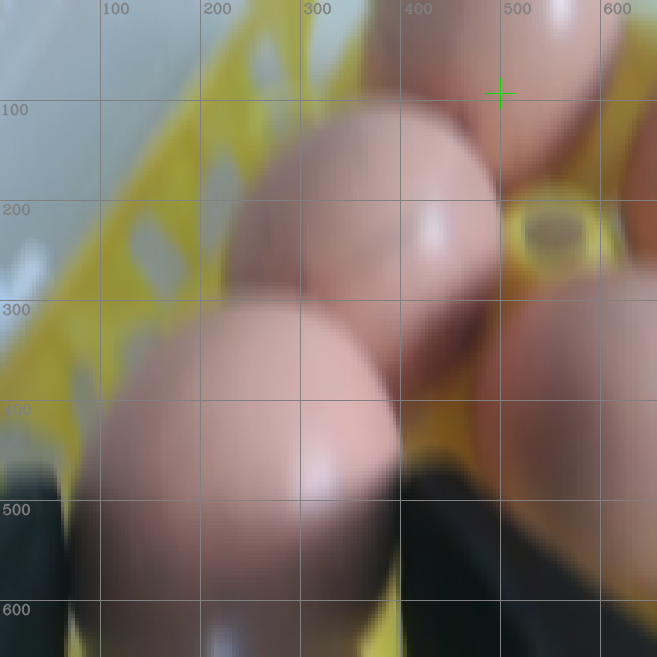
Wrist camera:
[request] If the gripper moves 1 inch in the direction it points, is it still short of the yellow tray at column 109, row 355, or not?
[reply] Yes.
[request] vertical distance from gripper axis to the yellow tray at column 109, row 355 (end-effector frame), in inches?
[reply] 0.2 inches up.
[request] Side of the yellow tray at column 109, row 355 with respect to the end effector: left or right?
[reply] Left.
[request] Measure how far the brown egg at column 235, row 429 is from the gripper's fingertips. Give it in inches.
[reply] 0.8 inches.
